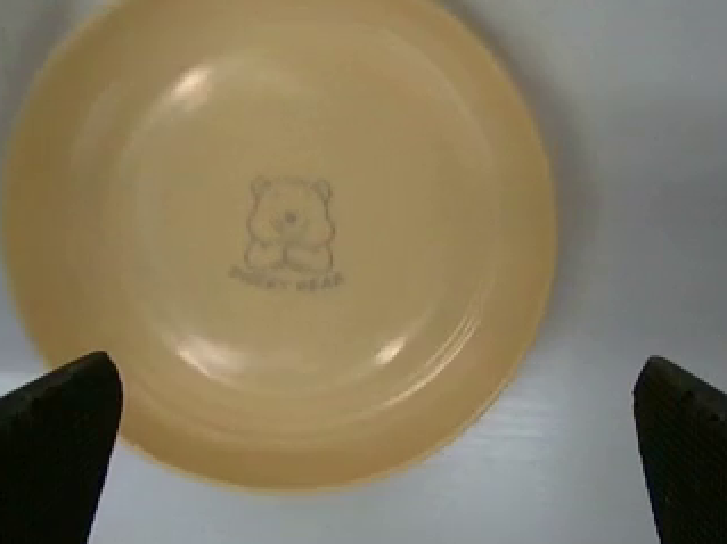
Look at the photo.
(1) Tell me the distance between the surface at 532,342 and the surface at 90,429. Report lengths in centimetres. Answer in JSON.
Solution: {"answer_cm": 25.3}
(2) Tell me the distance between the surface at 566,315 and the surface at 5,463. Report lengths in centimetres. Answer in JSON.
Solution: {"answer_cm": 28.4}
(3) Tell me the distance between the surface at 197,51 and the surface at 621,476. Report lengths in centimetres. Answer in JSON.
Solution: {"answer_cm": 24.8}
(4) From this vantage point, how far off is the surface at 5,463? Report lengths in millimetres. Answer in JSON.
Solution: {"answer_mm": 110}
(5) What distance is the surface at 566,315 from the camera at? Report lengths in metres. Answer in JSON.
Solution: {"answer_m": 0.364}
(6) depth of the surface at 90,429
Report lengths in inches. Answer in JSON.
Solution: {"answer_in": 5.4}
